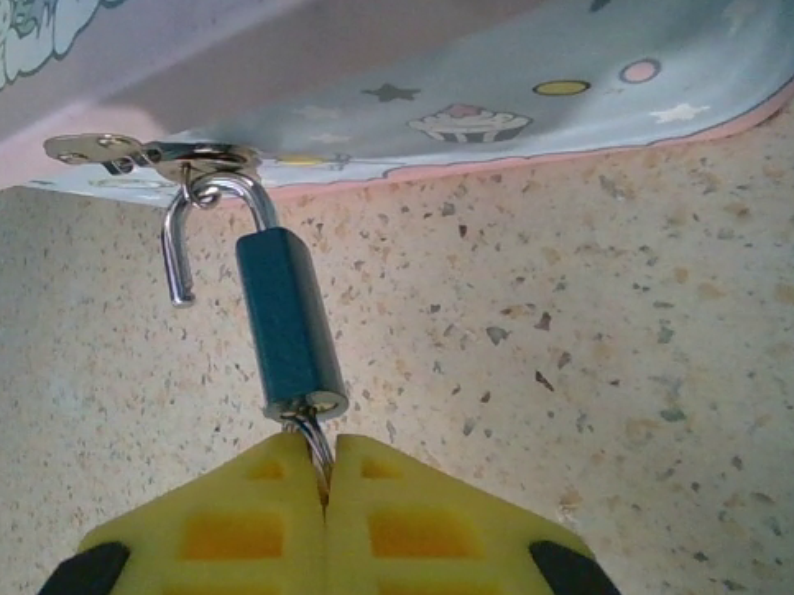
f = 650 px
Supposing the image were spun a quarter turn four times, would the padlock @ (288, 322) lie to the left or right of the hasp @ (143, 150)? Answer: Right
Turn the picture a full 360 degrees. Is the padlock @ (288, 322) now to the right or left of the hasp @ (143, 150)? Answer: Right
